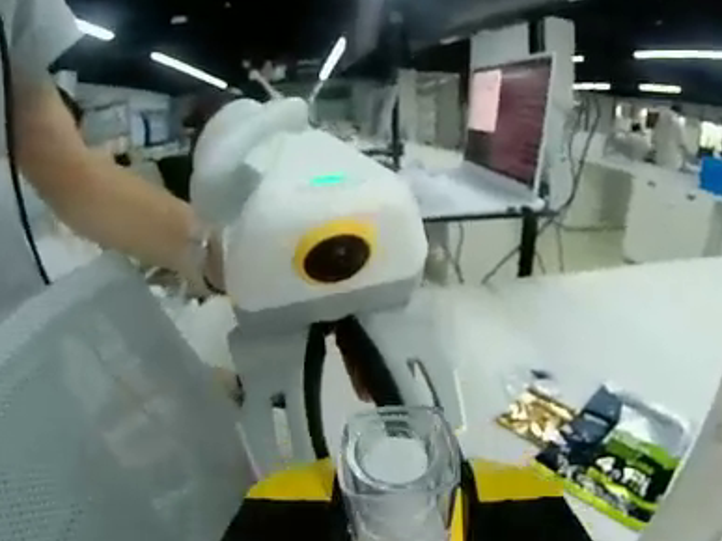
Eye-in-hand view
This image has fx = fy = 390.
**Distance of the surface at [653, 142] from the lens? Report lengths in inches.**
127.5 inches

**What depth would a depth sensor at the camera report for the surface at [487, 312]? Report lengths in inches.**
21.0 inches

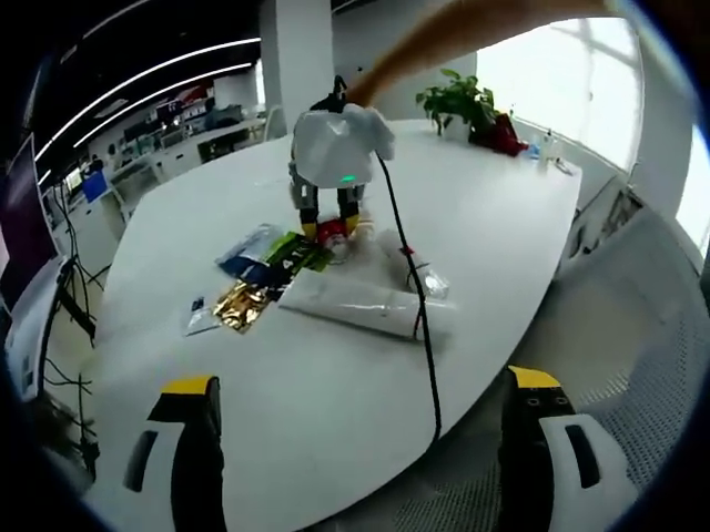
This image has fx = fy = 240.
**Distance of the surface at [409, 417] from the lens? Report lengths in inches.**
6.6 inches

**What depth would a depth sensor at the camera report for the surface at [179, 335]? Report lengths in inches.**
8.7 inches

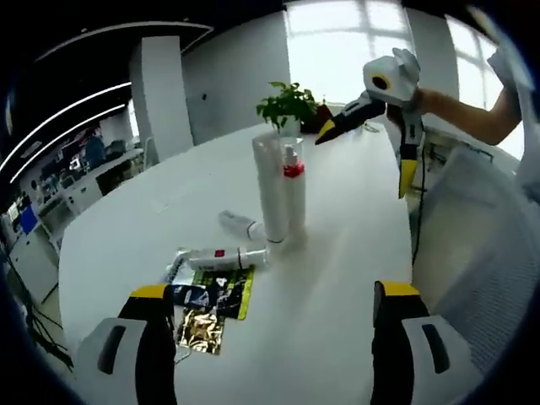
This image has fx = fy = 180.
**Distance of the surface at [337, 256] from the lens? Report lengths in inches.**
10.5 inches

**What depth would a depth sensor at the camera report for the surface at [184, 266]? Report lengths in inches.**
10.6 inches

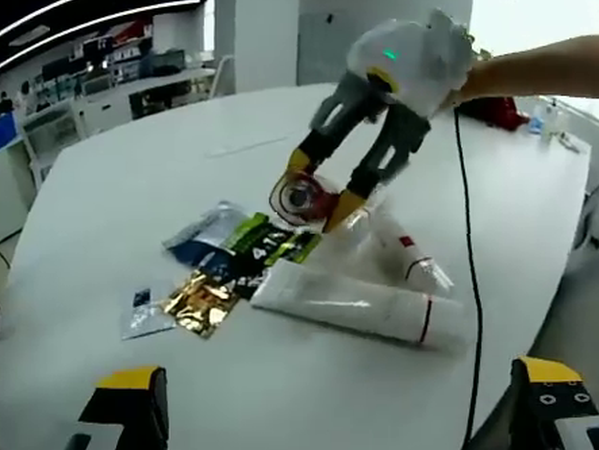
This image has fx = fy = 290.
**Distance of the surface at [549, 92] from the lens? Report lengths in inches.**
7.0 inches

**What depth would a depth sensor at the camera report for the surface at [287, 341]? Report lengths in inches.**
8.9 inches

